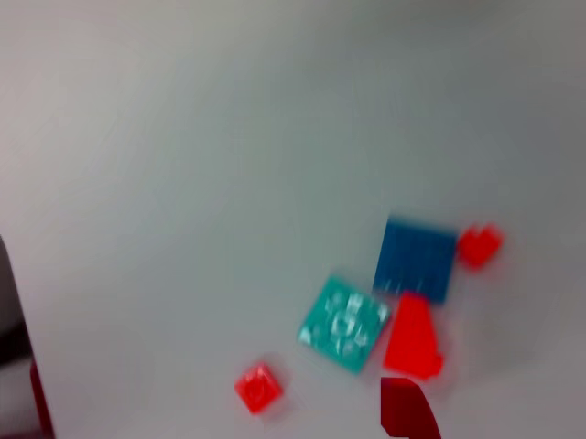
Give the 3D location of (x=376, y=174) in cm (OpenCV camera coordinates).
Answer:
(3.7, -2.3, 26.5)

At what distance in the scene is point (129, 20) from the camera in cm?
30.0

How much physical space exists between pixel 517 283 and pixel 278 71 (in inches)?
6.03

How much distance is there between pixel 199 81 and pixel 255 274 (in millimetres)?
105

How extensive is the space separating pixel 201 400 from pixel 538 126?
0.200 m

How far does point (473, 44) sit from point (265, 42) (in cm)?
10.3

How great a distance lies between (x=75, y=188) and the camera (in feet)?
0.931

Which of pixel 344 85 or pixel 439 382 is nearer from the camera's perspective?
pixel 439 382

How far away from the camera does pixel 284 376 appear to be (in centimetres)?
24.9

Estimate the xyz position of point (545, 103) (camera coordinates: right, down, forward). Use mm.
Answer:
(115, -56, 263)

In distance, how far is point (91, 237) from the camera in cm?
27.6

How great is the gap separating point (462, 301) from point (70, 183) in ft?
0.656

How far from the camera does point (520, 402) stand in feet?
0.770

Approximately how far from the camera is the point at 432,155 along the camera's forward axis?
0.866 ft

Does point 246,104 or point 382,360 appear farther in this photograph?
point 246,104

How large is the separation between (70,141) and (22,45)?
0.214 ft

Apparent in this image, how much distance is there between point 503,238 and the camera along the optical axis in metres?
0.251

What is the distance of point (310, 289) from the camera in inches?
10.09

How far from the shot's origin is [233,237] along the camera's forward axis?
0.876 ft

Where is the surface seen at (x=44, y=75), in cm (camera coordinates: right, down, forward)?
(-13.6, -7.9, 30.0)
